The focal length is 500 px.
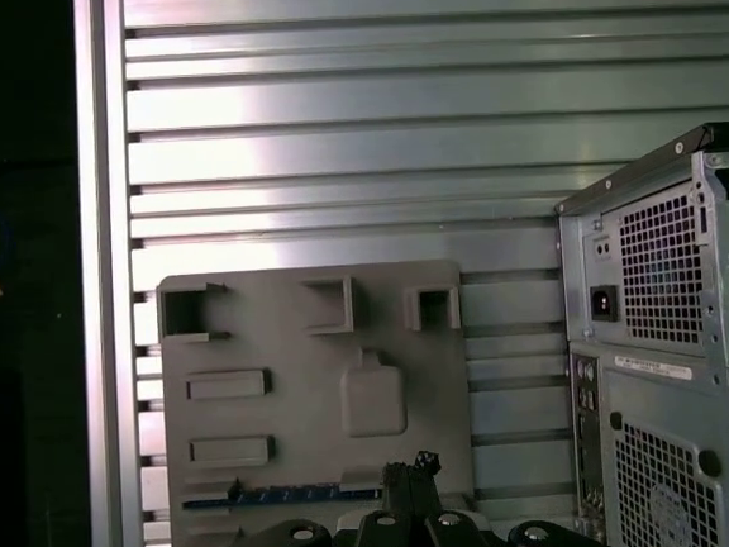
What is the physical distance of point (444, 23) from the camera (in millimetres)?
384

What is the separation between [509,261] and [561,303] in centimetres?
5.0

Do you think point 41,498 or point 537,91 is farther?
point 41,498

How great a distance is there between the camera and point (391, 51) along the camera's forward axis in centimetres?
38.2

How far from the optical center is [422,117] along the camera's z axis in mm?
378

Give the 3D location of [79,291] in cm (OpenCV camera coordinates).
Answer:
(-66.4, 4.3, 117.4)

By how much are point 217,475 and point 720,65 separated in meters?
0.487

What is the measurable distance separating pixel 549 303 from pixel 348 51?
24.2cm

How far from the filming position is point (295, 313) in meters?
0.361

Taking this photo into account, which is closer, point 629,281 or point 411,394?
point 629,281

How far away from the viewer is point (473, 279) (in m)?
0.372

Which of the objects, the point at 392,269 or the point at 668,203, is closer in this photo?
the point at 668,203

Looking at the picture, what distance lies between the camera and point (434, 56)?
15.03 inches

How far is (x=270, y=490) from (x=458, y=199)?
0.818 ft

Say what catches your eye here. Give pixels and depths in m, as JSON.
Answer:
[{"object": "grey holder", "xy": [291, 360], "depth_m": 0.359}, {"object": "computer case", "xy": [652, 408], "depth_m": 0.252}]

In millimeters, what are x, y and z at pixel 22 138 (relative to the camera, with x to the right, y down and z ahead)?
(-815, -320, 1212)

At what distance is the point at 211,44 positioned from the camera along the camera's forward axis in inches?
15.15

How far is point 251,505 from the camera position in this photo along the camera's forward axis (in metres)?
0.351
